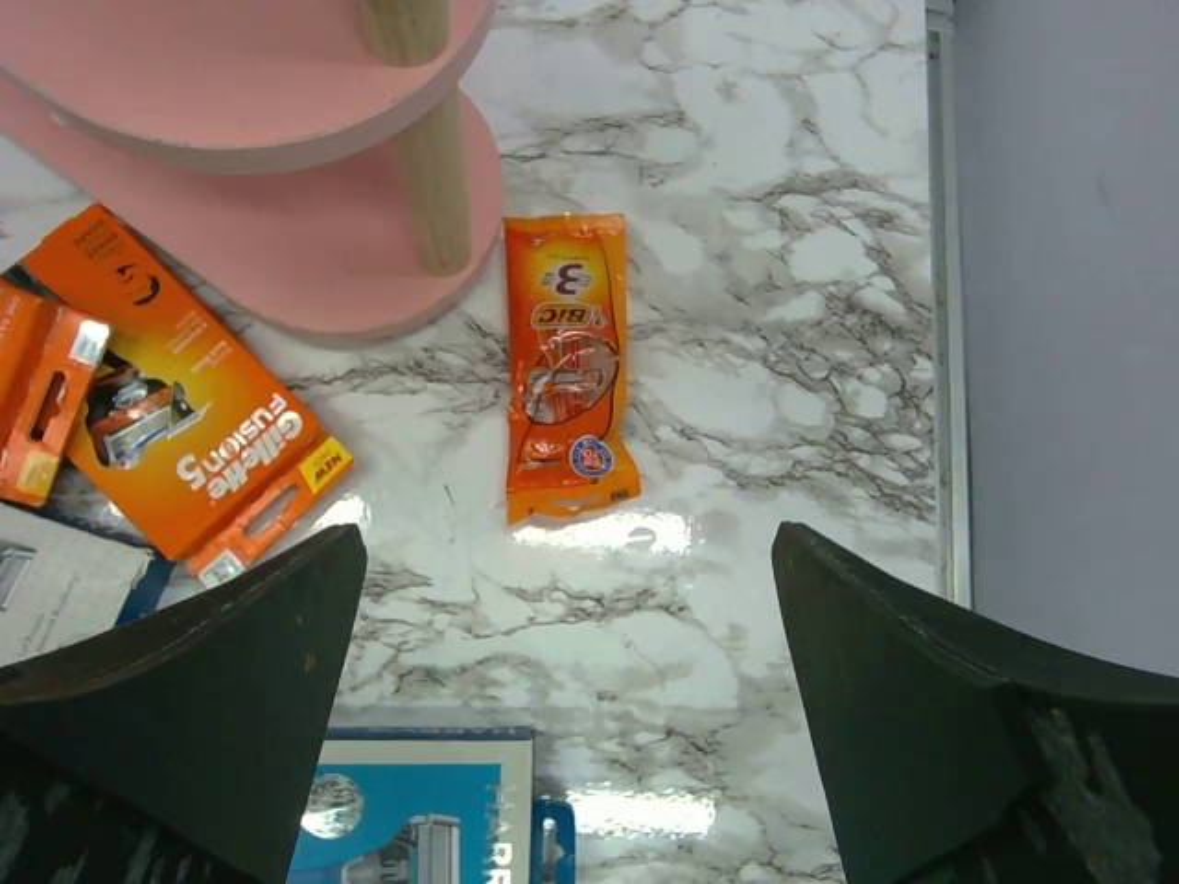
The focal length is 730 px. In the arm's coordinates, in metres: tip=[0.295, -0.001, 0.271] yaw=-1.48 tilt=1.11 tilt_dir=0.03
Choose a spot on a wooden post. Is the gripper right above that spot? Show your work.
Wooden post: at (408, 32)
Spot straight below the gripper: (528, 589)
Error right in the image ≈ -0.045 m
Error up in the image ≈ 0.163 m
Image right, in the arm's axes = (cos(yaw), sin(yaw)) = (cos(-1.48), sin(-1.48)) = (0.091, -0.996)
Image up, in the arm's axes = (-sin(yaw), cos(yaw)) = (0.996, 0.091)
Move = error right × image right + error up × image up = -0.045 × (0.091, -0.996) + 0.163 × (0.996, 0.091) = (0.158, 0.060) m
New position = tip + move = (0.295, -0.001) + (0.158, 0.060) = (0.453, 0.059) m
Length of the move = √(0.158² + 0.060²) = 0.169 m
Lined up (within 0.02 m)? 0.169 ≥ 0.02, so no
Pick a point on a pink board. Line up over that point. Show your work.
Pink board: at (308, 247)
Spot straight below the gripper: (528, 589)
Error right in the image ≈ -0.123 m
Error up in the image ≈ 0.182 m
Image right, in the arm's axes = (cos(yaw), sin(yaw)) = (cos(-1.48), sin(-1.48)) = (0.091, -0.996)
Image up, in the arm's axes = (-sin(yaw), cos(yaw)) = (0.996, 0.091)
Move = error right × image right + error up × image up = -0.123 × (0.091, -0.996) + 0.182 × (0.996, 0.091) = (0.170, 0.139) m
New position = tip + move = (0.295, -0.001) + (0.170, 0.139) = (0.465, 0.138) m
Length of the move = √(0.170² + 0.139²) = 0.220 m
Already lined up (within 0.02 m)? 0.220 ≥ 0.02, so no
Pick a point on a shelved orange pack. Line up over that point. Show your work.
Shelved orange pack: at (50, 348)
Spot straight below the gripper: (528, 589)
Error right in the image ≈ -0.236 m
Error up in the image ≈ 0.114 m
Image right, in the arm's axes = (cos(yaw), sin(yaw)) = (cos(-1.48), sin(-1.48)) = (0.091, -0.996)
Image up, in the arm's axes = (-sin(yaw), cos(yaw)) = (0.996, 0.091)
Move = error right × image right + error up × image up = -0.236 × (0.091, -0.996) + 0.114 × (0.996, 0.091) = (0.092, 0.245) m
New position = tip + move = (0.295, -0.001) + (0.092, 0.245) = (0.387, 0.244) m
Length of the move = √(0.092² + 0.245²) = 0.262 m
Already lined up (within 0.02 m)? 0.262 ≥ 0.02, so no
